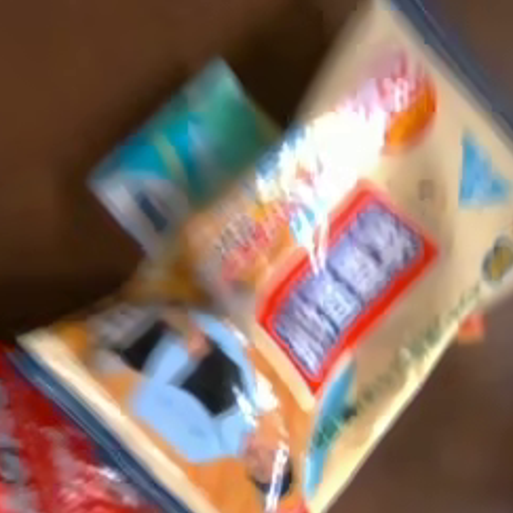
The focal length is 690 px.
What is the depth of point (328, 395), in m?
0.278
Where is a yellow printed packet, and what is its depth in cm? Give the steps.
Position in the image: (237, 385)
Edges: (131, 479), (506, 105)
Apparent span = sqrt((506 - 131)^2 + (479 - 105)^2) = 530 px
Physical span: about 21.2 cm
Distance = focal length * physical span / apparent span = 690 * 21.2 / 530 = 27.6 cm
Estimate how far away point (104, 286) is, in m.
0.327
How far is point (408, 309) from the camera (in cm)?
27.5
